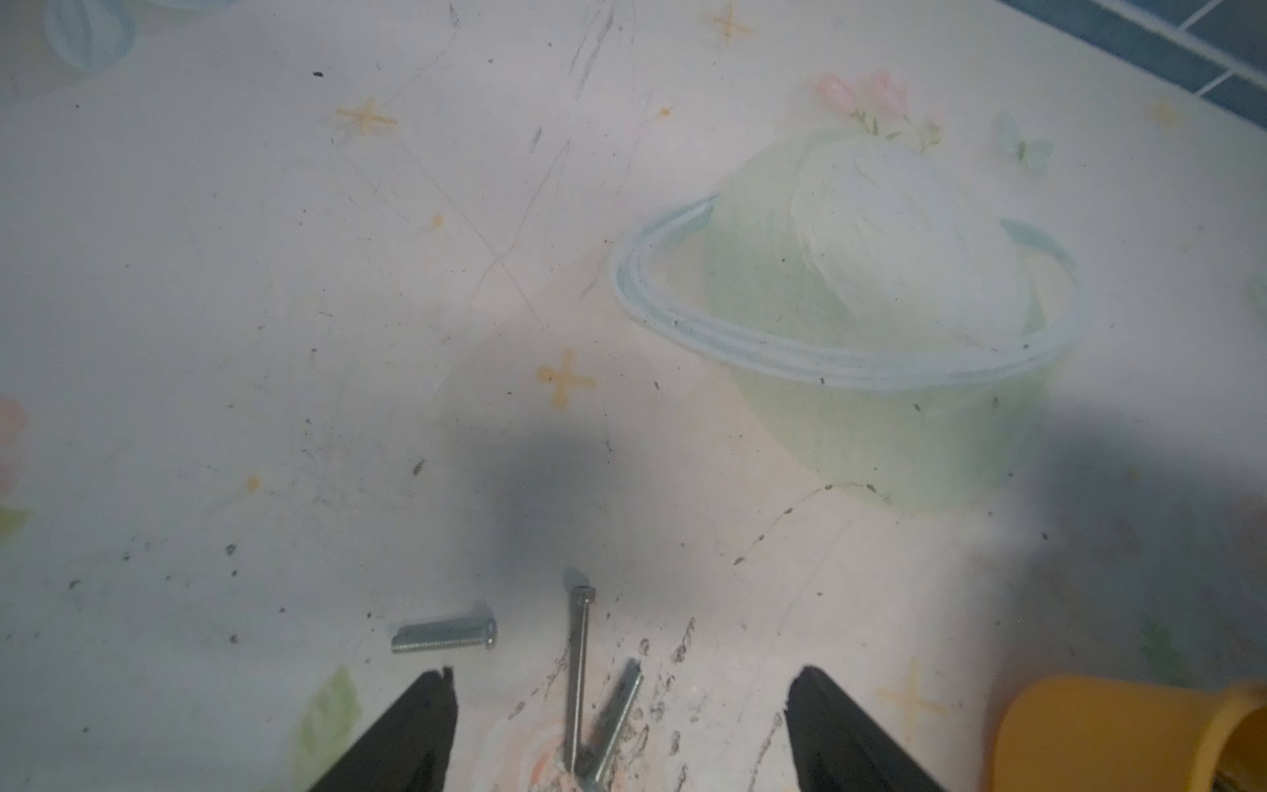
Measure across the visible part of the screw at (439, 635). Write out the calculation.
Real size ≈ 3.3 cm
Opposite edges: (393, 637), (496, 633)
Size in pixels = √((496 - 393)² + (637 - 633)²) = 103 px
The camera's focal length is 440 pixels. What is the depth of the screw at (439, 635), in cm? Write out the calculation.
Depth = focal length · real size / size in pixels = 440 · 3.3 / 103 = 14.1 cm
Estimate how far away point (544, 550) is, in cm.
16.3
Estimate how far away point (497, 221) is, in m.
0.19
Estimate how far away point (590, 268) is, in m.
0.19
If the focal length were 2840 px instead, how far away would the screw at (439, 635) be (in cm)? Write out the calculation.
Depth = focal length · real size / size in pixels = 2840 · 3.3 / 103 = 91.0 cm
